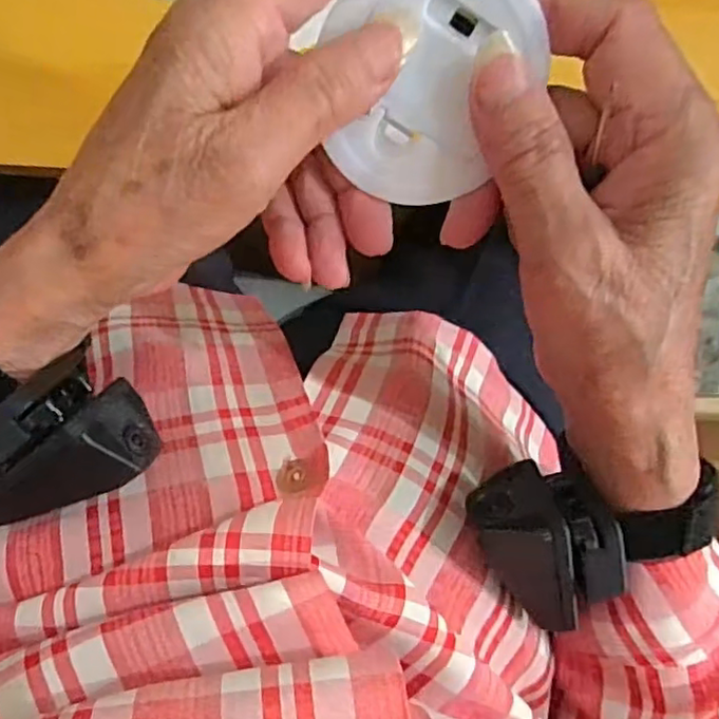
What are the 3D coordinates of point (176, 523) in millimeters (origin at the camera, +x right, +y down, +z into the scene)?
(-64, 57, 219)

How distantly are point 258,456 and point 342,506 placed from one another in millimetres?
35

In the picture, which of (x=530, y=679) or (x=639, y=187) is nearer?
(x=639, y=187)

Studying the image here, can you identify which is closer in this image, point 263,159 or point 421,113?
point 263,159

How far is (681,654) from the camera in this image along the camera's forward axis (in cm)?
24.7

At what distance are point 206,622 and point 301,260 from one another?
0.393ft

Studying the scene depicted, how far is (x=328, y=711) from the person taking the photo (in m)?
0.15

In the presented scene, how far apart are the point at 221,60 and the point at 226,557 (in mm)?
140

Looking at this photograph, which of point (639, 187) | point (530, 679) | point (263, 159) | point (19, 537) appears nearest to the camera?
point (263, 159)

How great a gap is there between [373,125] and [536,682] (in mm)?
220

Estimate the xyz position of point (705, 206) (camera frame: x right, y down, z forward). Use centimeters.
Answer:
(9.1, -3.9, 19.6)

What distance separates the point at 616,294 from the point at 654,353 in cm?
2.2

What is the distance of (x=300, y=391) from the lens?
10.20 inches

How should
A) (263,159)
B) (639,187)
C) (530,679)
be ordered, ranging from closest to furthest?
(263,159)
(639,187)
(530,679)

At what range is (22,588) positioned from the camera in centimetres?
21.1

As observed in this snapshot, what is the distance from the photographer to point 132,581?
0.641ft

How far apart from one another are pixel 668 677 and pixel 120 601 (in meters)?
0.20

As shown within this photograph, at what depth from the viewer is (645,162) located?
0.20 meters

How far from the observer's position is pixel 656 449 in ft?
0.72

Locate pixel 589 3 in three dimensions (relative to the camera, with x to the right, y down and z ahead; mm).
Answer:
(60, -94, 197)

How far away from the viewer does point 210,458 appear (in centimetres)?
23.3

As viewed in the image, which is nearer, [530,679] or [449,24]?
[449,24]

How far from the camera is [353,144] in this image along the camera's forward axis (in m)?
0.21
